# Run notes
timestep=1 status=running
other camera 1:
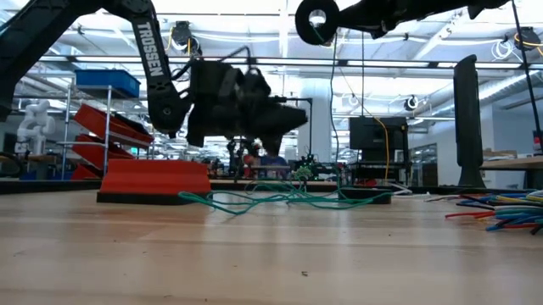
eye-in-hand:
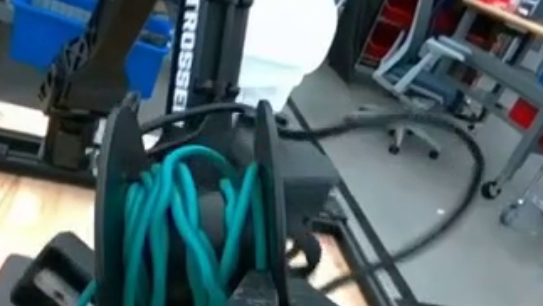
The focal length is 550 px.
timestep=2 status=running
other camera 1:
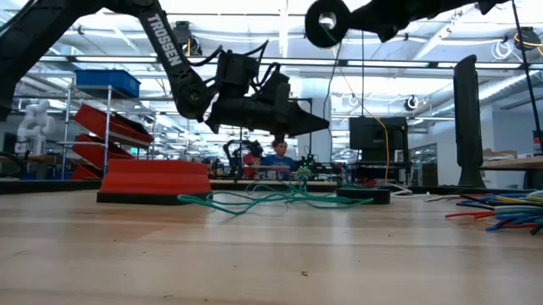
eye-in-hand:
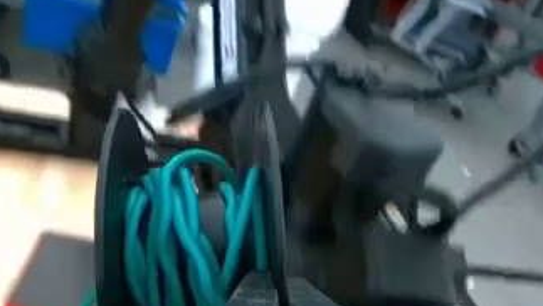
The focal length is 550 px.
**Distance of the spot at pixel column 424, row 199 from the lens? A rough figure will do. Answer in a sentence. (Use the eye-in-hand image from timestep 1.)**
The spot at pixel column 424, row 199 has a depth from the camera of 3.0m.

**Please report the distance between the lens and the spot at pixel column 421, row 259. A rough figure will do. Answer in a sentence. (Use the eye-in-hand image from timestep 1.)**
The spot at pixel column 421, row 259 appears at a camera distance of 2.4m.

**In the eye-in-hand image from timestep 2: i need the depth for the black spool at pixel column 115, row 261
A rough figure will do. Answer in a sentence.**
The camera is separated from the black spool at pixel column 115, row 261 by 0.1m.

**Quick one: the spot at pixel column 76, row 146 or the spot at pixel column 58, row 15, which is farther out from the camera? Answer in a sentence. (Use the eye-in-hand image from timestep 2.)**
Of the spot at pixel column 58, row 15 and the spot at pixel column 76, row 146, the more remote from the camera is the spot at pixel column 58, row 15.

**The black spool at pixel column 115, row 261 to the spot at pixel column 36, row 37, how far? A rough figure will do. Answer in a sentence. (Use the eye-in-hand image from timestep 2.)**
Measured point to point, the black spool at pixel column 115, row 261 and the spot at pixel column 36, row 37 are 2.0m apart.

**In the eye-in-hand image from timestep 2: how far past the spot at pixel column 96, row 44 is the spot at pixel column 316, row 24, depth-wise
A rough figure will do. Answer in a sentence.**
The depth gap between the spot at pixel column 96, row 44 and the farther spot at pixel column 316, row 24 is 1.3m.

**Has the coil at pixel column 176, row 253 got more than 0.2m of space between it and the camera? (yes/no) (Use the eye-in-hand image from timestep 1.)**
No.

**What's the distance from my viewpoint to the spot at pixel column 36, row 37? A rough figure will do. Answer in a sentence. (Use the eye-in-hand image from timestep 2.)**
The estimated depth of the spot at pixel column 36, row 37 from the camera is 1.9m.

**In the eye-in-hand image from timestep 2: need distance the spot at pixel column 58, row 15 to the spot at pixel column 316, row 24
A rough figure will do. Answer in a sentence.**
The distance separating the spot at pixel column 58, row 15 and the spot at pixel column 316, row 24 is roughly 0.9m.

